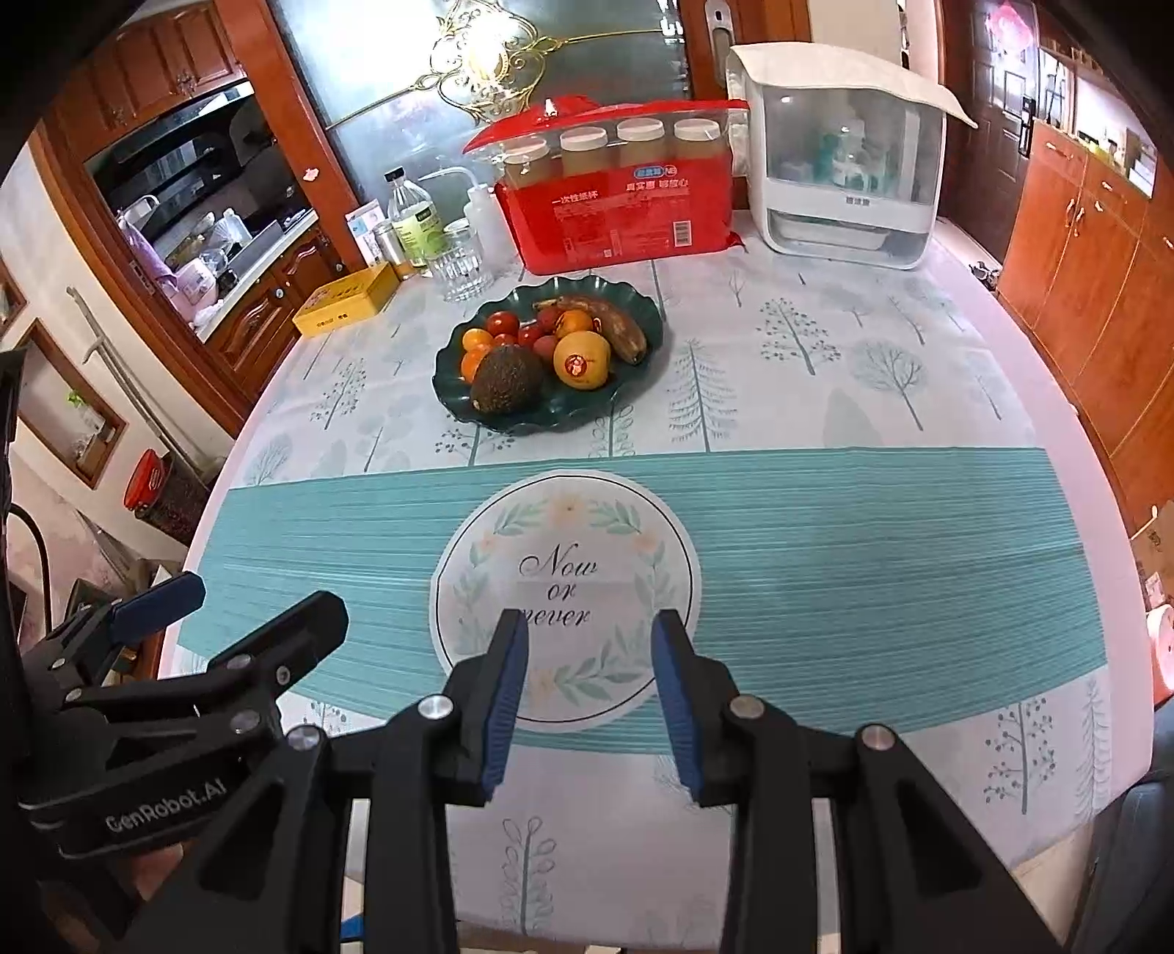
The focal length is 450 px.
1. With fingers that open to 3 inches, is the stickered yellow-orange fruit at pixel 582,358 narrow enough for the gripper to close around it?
Yes
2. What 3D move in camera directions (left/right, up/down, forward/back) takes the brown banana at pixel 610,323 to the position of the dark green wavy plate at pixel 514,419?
Left by 3.5 inches, down by 3.9 inches, back by 0.5 inches
